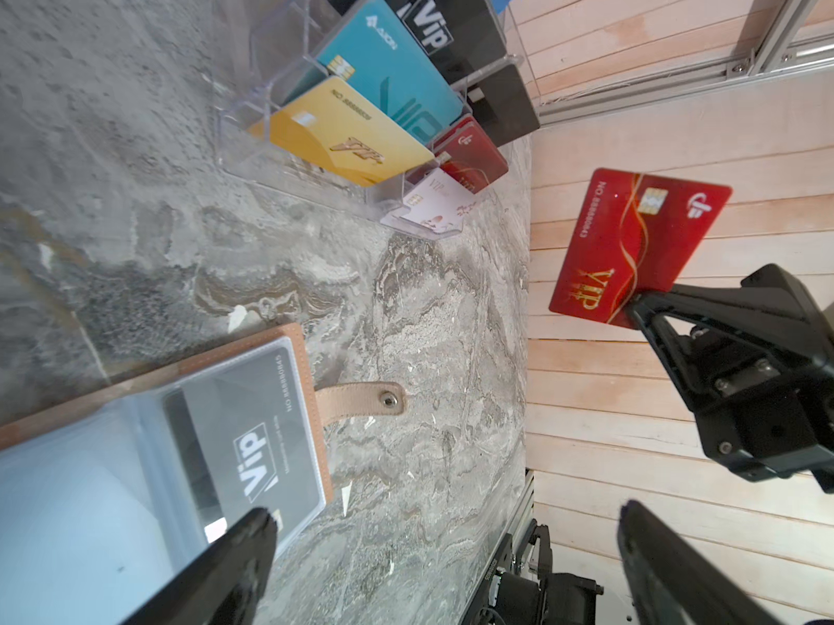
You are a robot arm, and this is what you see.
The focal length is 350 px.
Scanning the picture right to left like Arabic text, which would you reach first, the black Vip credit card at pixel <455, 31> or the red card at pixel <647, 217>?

The red card

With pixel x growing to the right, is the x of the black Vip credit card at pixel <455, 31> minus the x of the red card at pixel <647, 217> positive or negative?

Negative

